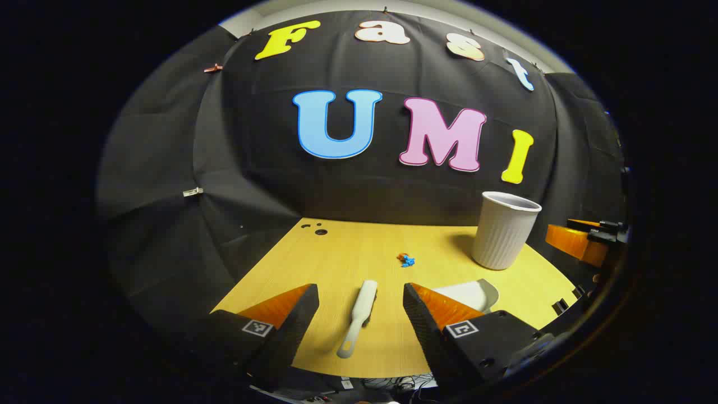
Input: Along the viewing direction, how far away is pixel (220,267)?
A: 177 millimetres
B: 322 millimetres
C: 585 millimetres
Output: C
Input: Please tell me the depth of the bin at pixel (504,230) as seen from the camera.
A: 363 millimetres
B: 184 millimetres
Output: A
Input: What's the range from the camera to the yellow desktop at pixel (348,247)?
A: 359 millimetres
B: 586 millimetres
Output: B
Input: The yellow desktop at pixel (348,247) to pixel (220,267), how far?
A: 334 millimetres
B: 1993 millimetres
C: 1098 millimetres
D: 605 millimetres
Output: D
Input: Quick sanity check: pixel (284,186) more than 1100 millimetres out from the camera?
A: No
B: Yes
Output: A
